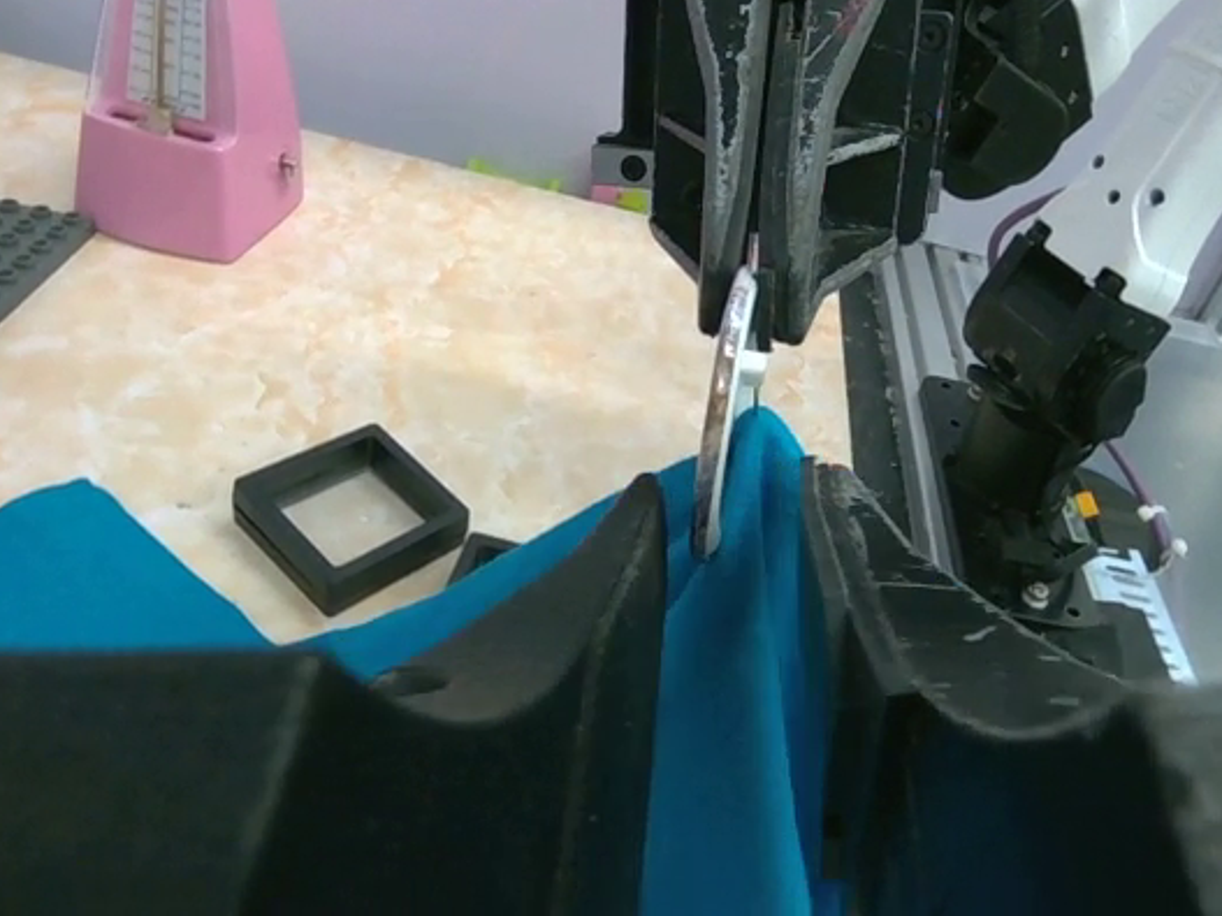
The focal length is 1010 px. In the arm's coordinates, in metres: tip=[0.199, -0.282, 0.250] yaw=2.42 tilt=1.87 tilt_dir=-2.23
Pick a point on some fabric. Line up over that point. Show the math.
Fabric: pixel (52, 578)
Spot straight below the gripper: (742, 489)
Gap right in the image: about -0.216 m
Gap up in the image: about 0.153 m, ignoring height (the point only appears below the landing spot because of the viewpoint)
Image right, in the arm's axes = (cos(yaw), sin(yaw)) = (cos(2.42), sin(2.42)) = (-0.751, 0.661)
Image up, in the arm's axes = (-sin(yaw), cos(yaw)) = (-0.661, -0.751)
Move = gap right * image right + gap up * image up = -0.216 * (-0.751, 0.661) + 0.153 * (-0.661, -0.751) = (0.061, -0.258) m
New position = tip + move = (0.199, -0.282) + (0.061, -0.258) = (0.260, -0.540) m
Distance to move = sqrt(0.061^2 + (-0.258)^2) = 0.265 m
Lined up before the move (within 0.02 m)? 0.265 >= 0.02, so no
